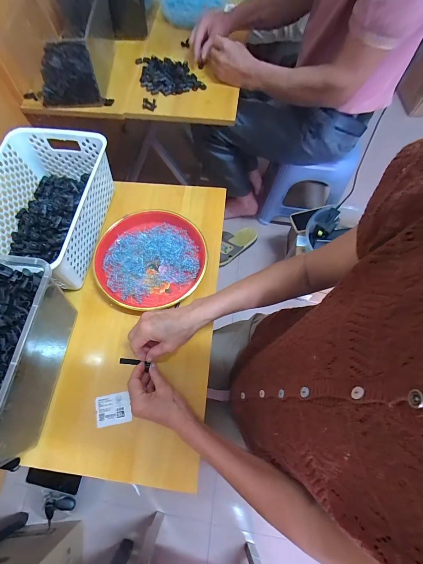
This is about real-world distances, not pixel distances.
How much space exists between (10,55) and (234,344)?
0.90 meters

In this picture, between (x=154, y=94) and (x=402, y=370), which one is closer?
(x=402, y=370)

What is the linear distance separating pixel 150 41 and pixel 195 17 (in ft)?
0.51

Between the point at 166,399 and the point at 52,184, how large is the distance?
54.6cm

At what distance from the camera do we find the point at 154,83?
77.8 centimetres

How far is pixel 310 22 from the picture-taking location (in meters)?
0.82

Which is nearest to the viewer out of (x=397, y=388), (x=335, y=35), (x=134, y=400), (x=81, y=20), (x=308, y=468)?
(x=397, y=388)

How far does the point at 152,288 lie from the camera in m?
0.49

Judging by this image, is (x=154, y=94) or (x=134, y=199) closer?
(x=134, y=199)

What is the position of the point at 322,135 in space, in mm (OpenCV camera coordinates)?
(310, -408, 839)

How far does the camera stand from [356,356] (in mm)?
232

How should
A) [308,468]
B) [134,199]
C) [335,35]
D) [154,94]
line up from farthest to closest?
[154,94] > [335,35] > [134,199] > [308,468]

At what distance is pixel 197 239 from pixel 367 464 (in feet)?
1.44

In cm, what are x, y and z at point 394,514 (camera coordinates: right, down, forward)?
(13.1, 17.2, 17.7)

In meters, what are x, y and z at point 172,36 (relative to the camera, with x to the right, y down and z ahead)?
(-0.140, -0.771, 0.924)

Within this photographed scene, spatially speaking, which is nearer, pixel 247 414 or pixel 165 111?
pixel 247 414

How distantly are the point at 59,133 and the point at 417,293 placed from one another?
63.1cm

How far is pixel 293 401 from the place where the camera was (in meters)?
0.30

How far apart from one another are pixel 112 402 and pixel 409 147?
0.49 m

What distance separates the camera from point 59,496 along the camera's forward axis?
626mm

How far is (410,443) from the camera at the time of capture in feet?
0.57

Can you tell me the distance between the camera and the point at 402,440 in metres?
0.18

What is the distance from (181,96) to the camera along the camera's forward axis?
0.77 meters
